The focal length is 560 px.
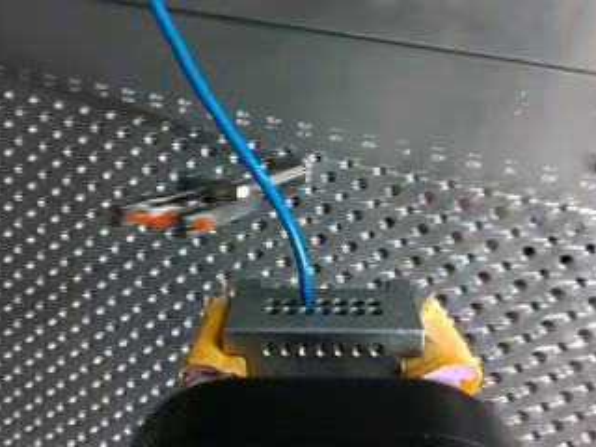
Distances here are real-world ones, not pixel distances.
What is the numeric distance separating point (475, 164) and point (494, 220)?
0.03 metres

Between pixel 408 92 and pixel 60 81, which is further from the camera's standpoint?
pixel 60 81

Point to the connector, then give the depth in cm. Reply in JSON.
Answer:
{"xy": [325, 315], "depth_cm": 11.8}

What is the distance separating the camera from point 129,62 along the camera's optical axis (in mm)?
363

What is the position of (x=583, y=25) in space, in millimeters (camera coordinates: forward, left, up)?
(284, -145, 100)

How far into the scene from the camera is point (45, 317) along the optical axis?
42.7 cm

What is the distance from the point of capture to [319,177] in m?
0.34

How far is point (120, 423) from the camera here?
1.401ft

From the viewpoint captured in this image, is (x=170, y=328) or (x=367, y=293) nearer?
(x=367, y=293)

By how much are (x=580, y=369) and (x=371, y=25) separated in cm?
23.1

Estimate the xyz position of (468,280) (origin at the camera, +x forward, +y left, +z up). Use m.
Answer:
(0.327, -0.100, -0.033)

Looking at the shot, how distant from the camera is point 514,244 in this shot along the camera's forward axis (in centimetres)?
31.5

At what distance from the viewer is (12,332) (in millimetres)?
442

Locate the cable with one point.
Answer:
(235, 140)

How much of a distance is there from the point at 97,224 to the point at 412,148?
222 millimetres

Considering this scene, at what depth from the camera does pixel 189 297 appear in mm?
387

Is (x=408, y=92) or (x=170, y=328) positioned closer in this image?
(x=408, y=92)

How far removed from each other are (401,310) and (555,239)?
22.7cm

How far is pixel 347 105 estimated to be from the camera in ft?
1.07
